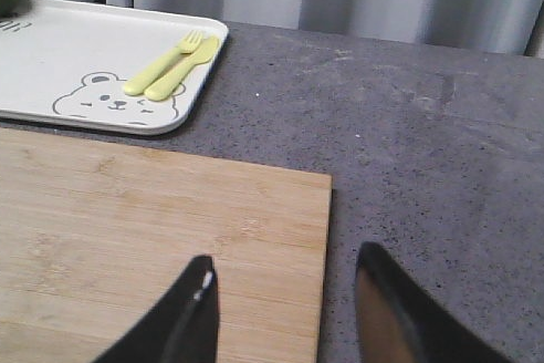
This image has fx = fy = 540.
1. how far from the wooden cutting board at (61,236) are the gripper tips right now
Use cm. Roughly is fine. Return JSON.
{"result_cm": 28}
2. How far left/right must the TCP travel to sit in line with the yellow cutlery at (163,87)? Use cm. Roughly is fine. Return JSON. Use signs: + is left.
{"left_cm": 12}
3. Along the line the hand is pointing, how far ahead of the fingertips does the yellow cutlery at (163,87) lie? Use cm. Roughly is fine. Return JSON.
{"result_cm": 42}
